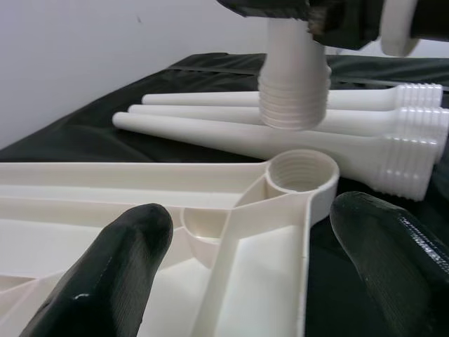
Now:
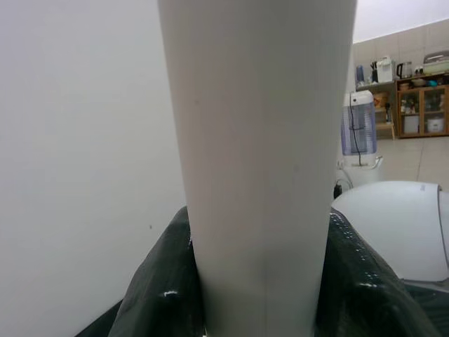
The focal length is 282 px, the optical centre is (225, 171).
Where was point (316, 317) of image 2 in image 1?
on the gripper
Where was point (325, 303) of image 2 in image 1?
on the gripper
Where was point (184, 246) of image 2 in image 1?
on the gripper
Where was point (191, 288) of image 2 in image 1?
on the gripper
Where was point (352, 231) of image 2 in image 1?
on the gripper
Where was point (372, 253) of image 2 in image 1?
on the gripper
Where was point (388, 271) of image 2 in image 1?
on the gripper
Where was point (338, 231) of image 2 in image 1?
on the gripper
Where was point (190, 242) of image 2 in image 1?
on the gripper
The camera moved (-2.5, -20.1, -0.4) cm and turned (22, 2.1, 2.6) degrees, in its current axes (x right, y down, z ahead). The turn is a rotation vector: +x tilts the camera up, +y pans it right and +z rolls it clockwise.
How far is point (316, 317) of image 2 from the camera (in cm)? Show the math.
Same point in image 1: it moves with the camera, so can't triangulate
Depth by eye ≈ 6.8 cm
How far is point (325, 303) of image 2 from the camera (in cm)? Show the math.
Same point in image 1: it moves with the camera, so can't triangulate
Depth by eye ≈ 6.4 cm
